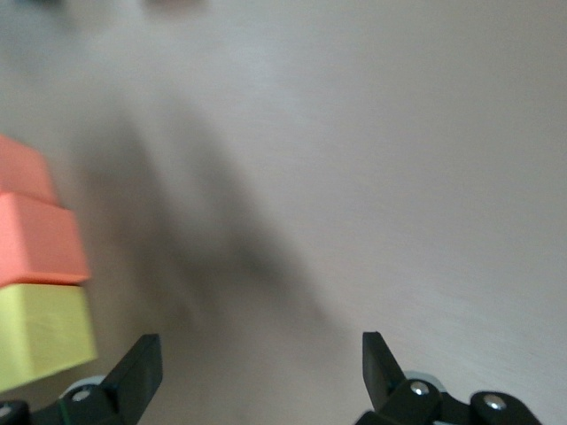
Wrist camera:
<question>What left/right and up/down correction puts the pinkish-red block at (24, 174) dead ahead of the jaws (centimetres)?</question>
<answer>left: 19.7 centimetres / up: 7.8 centimetres</answer>
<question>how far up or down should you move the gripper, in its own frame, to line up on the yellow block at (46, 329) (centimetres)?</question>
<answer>down: 2.5 centimetres</answer>
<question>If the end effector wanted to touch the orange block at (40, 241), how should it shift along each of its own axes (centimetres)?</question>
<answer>left: 16.3 centimetres / up: 3.1 centimetres / forward: 8.4 centimetres</answer>
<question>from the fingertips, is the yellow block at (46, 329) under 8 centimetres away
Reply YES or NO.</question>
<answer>NO</answer>
